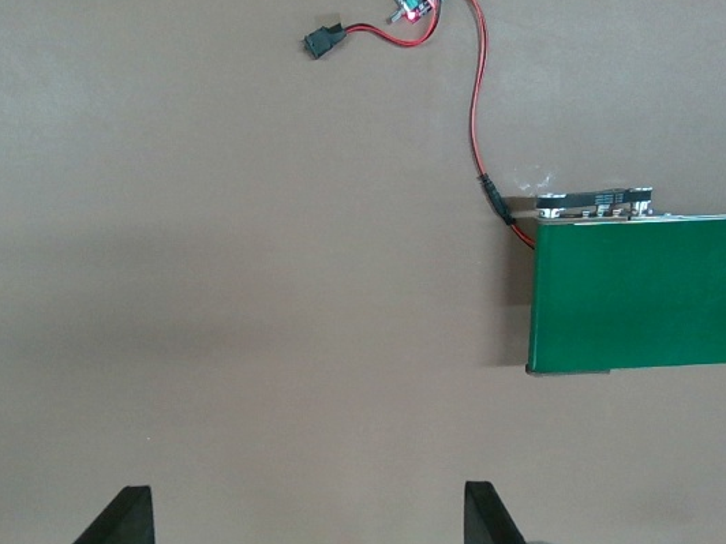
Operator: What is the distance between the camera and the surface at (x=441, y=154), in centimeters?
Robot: 53.9 cm
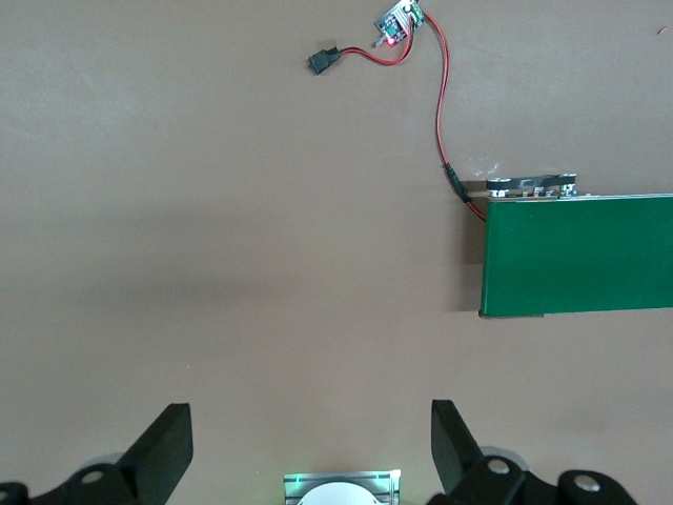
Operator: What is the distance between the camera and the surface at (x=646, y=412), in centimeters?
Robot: 65.8 cm
